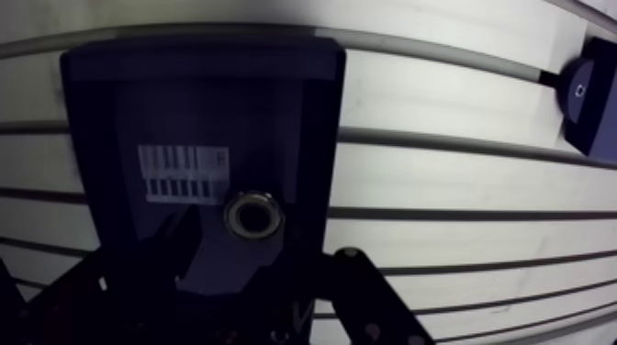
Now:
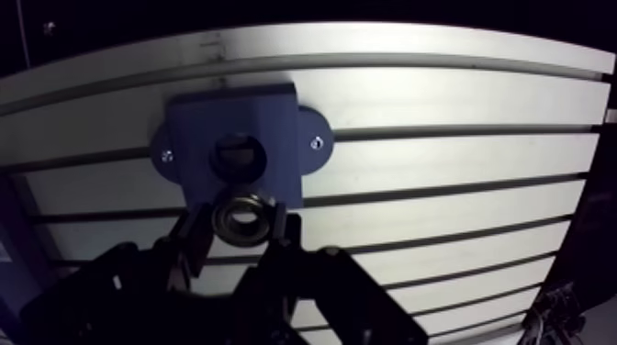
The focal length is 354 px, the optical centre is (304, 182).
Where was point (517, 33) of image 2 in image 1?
out of view
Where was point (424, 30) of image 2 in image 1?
out of view
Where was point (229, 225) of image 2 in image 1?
moved
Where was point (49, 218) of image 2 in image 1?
[362, 136]
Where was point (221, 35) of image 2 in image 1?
out of view
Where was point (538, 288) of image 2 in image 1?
out of view
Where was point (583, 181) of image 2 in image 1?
out of view
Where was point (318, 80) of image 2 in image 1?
out of view
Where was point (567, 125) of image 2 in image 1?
out of view
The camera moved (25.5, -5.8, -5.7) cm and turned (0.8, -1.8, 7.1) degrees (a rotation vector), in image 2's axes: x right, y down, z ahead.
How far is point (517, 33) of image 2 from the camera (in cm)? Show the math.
Same point in image 1: out of view, so can't triangulate
Estimated depth: about 20.1 cm
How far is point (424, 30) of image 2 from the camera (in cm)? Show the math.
Same point in image 1: out of view, so can't triangulate
Estimated depth: about 19.7 cm
